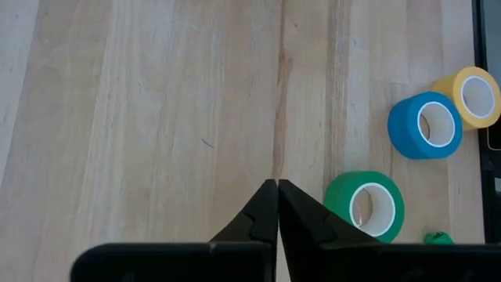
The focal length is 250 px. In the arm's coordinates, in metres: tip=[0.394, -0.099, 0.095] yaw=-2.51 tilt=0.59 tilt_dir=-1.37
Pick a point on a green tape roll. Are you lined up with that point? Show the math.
Green tape roll: pixel (381, 226)
Going straight down, the gripper lands at: (232, 188)
Offset right in the picture ≈ 0.122 m
Offset up in the picture ≈ -0.031 m
Picture right, in the arm's axes = (cos(yaw), sin(yaw)) = (cos(-2.51), sin(-2.51)) = (-0.807, -0.590)
Picture up, in the arm's axes = (-sin(yaw), cos(yaw)) = (0.590, -0.807)
Move = offset right * picture right + offset up * picture up = 0.122 * (-0.807, -0.590) + (-0.031) * (0.590, -0.807) = (-0.117, -0.047) m
Target = tip + move = (0.394, -0.099) + (-0.117, -0.047) = (0.277, -0.146) m
Distance to move = sqrt((-0.117)^2 + (-0.047)^2) = 0.126 m
Lined up (within 0.02 m)? 0.126 >= 0.02, so no
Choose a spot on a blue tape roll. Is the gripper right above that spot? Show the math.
Blue tape roll: pixel (428, 104)
Going straight down, the gripper lands at: (232, 188)
Offset right in the picture ≈ 0.178 m
Offset up in the picture ≈ 0.076 m
Picture right, in the arm's axes = (cos(yaw), sin(yaw)) = (cos(-2.51), sin(-2.51)) = (-0.807, -0.590)
Picture up, in the arm's axes = (-sin(yaw), cos(yaw)) = (0.590, -0.807)
Move = offset right * picture right + offset up * picture up = 0.178 * (-0.807, -0.590) + 0.076 * (0.590, -0.807) = (-0.099, -0.166) m
Target = tip + move = (0.394, -0.099) + (-0.099, -0.166) = (0.295, -0.265) m
Distance to move = sqrt((-0.099)^2 + (-0.166)^2) = 0.193 m
Lined up (within 0.02 m)? 0.193 >= 0.02, so no
